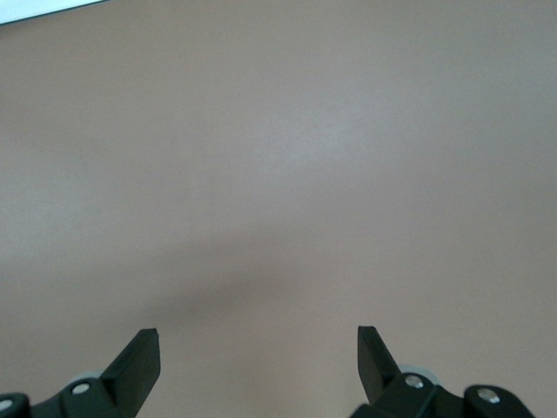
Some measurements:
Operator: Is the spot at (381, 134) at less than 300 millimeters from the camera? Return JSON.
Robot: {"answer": false}
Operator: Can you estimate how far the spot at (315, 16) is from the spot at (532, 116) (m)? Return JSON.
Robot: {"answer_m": 0.427}
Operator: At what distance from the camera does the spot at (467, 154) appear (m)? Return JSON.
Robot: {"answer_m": 0.608}
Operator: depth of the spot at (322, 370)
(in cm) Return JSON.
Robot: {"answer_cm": 65.1}
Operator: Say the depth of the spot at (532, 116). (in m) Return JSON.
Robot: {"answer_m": 0.600}
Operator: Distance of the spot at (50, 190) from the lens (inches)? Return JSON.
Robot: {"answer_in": 24.3}
